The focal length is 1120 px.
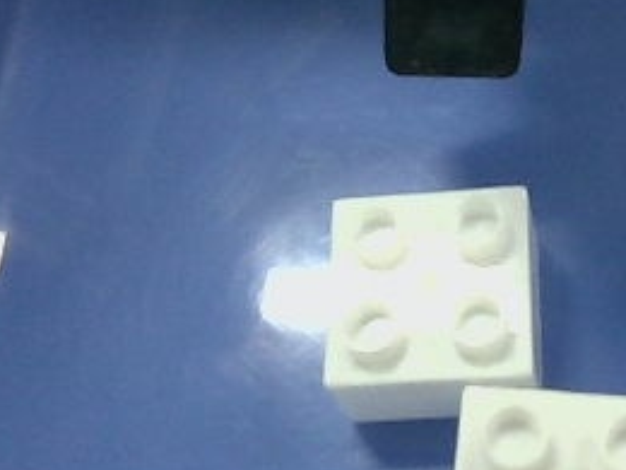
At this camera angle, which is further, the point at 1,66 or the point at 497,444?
the point at 1,66

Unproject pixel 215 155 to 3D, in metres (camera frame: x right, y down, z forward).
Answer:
(-0.018, -0.015, 0.220)

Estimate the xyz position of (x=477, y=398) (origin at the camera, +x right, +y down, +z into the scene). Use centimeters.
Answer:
(2.3, 2.3, 15.7)

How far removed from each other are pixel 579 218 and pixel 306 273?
0.163 ft

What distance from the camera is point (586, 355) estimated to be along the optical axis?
0.18m

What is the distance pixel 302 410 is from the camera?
0.630 feet

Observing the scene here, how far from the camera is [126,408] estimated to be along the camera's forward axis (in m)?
0.20

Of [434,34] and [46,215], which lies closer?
[434,34]

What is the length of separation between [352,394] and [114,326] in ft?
0.18

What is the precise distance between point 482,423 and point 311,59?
95 mm

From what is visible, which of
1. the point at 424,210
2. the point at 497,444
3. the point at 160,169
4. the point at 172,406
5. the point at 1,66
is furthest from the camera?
the point at 1,66

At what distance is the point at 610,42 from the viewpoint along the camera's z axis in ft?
0.68

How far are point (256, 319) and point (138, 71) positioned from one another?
63mm

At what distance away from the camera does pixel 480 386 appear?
0.548 feet

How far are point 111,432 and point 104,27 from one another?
3.45 inches

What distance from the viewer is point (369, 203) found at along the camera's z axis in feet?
0.60

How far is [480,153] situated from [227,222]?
0.160 feet

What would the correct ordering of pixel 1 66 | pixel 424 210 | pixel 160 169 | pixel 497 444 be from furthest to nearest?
pixel 1 66, pixel 160 169, pixel 424 210, pixel 497 444

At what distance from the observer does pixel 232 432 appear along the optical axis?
7.63 inches

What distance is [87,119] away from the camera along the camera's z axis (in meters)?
0.23

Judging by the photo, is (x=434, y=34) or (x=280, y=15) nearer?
(x=434, y=34)

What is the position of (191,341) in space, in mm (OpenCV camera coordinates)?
(-21, 19, 203)

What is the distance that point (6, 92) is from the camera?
23.9 cm
